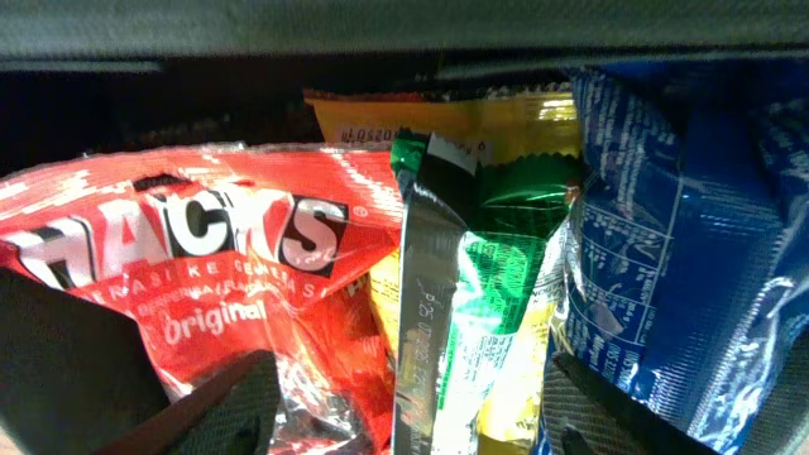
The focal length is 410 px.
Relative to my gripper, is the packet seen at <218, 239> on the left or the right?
To bring the tool in line with the packet seen at <218, 239>, nudge it left.

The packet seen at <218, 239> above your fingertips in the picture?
Yes.

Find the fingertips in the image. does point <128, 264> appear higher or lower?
In the image, point <128, 264> appears higher than the fingertips.

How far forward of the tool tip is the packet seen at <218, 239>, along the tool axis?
The gripper's remaining advance to be level with the packet seen at <218, 239> is 0.9 in.

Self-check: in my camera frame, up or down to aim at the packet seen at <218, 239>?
To be aimed dead at the packet seen at <218, 239>, I should move in my camera view up.

